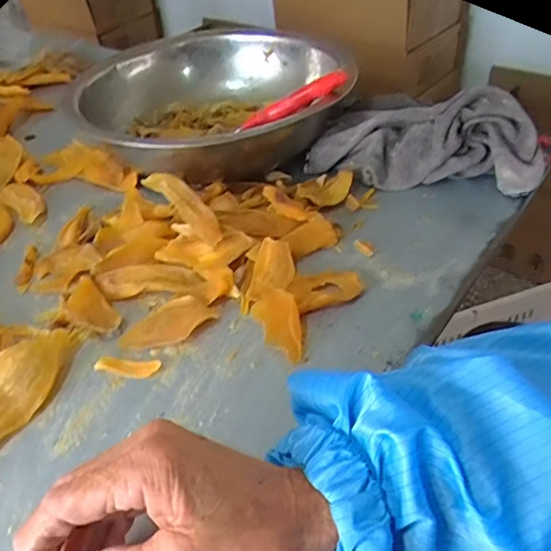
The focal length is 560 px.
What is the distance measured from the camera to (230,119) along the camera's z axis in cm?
62.3

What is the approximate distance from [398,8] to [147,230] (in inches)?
39.43

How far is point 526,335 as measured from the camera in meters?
0.321

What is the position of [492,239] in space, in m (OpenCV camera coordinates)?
(0.178, -0.029, 0.458)

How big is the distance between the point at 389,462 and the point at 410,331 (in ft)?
0.502

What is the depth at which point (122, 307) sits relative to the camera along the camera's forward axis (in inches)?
16.91

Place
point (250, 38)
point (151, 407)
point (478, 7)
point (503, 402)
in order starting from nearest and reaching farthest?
point (503, 402), point (151, 407), point (250, 38), point (478, 7)

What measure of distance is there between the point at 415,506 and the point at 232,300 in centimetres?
22.2

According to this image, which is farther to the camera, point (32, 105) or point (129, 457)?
point (32, 105)

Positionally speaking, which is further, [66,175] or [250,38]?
[250,38]

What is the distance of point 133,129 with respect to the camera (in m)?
0.618

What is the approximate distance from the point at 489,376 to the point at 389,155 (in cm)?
29.2

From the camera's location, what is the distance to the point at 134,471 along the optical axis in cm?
22.4

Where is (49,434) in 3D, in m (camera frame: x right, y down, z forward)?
(-0.140, 0.099, 0.347)

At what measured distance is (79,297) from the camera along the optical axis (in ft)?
1.384

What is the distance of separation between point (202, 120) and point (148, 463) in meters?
0.463

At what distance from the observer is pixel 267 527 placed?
0.226 metres

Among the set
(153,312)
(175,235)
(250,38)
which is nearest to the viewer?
(153,312)

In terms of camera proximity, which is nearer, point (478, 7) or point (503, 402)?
point (503, 402)

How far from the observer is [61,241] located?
0.481m

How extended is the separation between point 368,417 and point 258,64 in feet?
1.669

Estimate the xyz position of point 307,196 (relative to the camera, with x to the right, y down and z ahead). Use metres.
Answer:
(0.028, -0.068, 0.481)

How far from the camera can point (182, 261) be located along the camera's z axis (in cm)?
43.8
